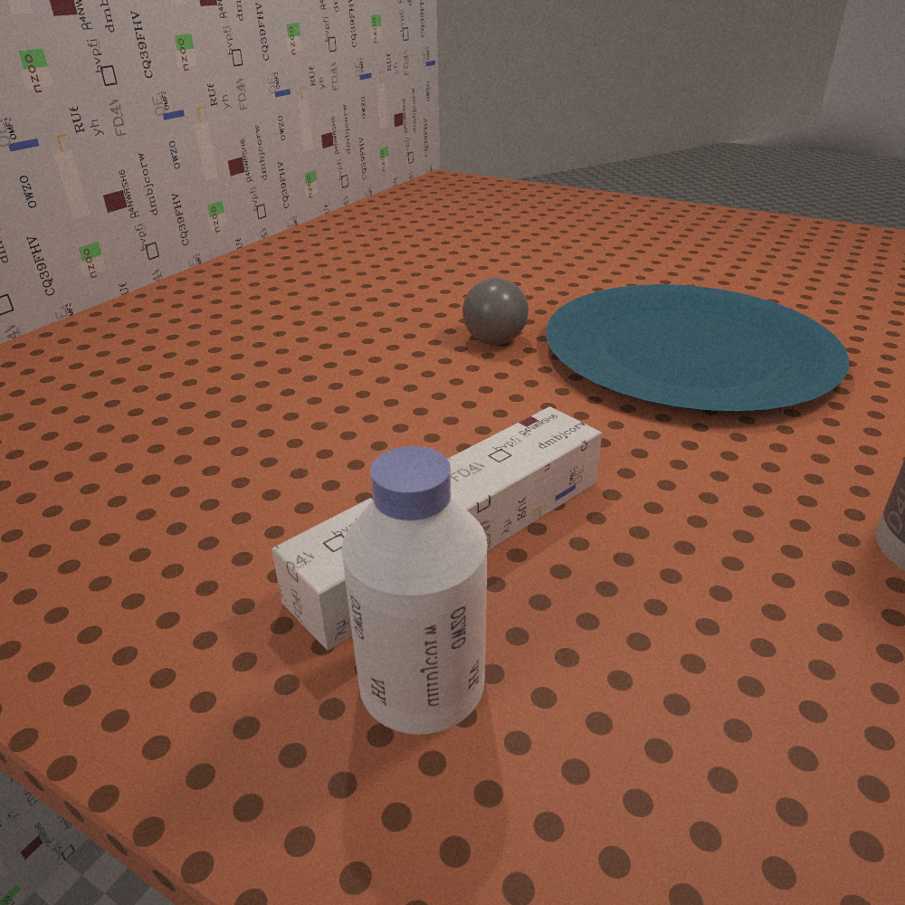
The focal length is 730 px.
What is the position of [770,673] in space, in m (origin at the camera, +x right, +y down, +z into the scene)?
(0.149, 0.104, 0.340)

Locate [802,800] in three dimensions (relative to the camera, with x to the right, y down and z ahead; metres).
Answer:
(0.139, 0.138, 0.289)

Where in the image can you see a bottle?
[416, 595]

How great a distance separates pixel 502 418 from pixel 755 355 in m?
0.233

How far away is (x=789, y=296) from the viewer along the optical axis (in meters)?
0.718

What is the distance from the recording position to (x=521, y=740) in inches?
12.30

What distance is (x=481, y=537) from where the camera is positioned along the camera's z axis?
0.291 m

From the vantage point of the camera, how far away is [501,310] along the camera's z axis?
59.7cm

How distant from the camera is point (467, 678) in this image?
308mm

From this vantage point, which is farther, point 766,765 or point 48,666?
point 48,666

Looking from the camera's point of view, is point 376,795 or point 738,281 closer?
point 376,795

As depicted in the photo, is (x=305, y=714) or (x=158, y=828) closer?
(x=158, y=828)

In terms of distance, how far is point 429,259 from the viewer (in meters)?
0.821

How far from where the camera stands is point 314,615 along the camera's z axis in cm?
34.8

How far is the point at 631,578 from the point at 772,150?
176.36 inches

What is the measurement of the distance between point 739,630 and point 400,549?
0.195 meters

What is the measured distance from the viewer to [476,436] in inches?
20.20

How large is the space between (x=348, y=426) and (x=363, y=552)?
0.259 m
